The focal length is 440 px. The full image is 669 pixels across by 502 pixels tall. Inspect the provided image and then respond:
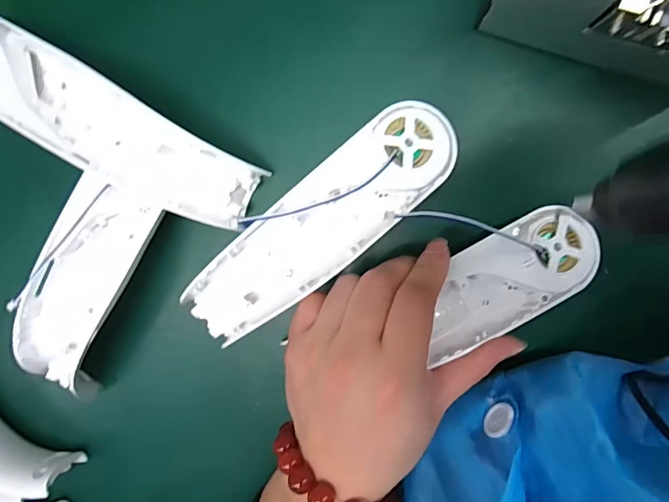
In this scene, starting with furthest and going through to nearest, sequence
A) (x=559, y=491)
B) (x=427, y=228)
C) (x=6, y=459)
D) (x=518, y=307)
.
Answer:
(x=6, y=459) → (x=427, y=228) → (x=518, y=307) → (x=559, y=491)

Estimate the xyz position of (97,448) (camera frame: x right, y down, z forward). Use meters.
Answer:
(-0.186, 0.157, 0.344)

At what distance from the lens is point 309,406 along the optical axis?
22.9 centimetres

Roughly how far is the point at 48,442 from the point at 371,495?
27.1 cm

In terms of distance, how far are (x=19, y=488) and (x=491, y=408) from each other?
0.34 metres

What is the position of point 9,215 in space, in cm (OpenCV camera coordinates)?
(-24.9, -2.7, 34.9)

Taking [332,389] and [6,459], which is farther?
[6,459]

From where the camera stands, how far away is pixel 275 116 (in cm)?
28.0

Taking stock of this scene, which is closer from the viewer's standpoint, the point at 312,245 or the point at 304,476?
the point at 304,476

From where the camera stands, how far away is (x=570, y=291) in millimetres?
238

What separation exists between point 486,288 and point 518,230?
3.9cm

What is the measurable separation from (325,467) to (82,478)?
0.24 metres

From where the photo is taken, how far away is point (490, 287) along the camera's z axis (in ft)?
0.84

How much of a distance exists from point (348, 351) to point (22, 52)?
259mm

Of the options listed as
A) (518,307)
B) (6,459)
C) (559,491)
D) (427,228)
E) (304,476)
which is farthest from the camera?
(6,459)

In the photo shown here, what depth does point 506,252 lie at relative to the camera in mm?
238

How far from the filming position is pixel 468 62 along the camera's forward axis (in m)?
0.27

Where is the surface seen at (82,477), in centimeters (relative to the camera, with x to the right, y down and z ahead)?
(-20.2, 18.3, 35.1)

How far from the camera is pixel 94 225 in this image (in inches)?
10.99

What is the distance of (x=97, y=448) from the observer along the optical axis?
34.4cm

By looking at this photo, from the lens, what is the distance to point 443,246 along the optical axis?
0.24 metres

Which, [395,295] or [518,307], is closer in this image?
[395,295]

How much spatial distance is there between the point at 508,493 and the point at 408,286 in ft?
0.33
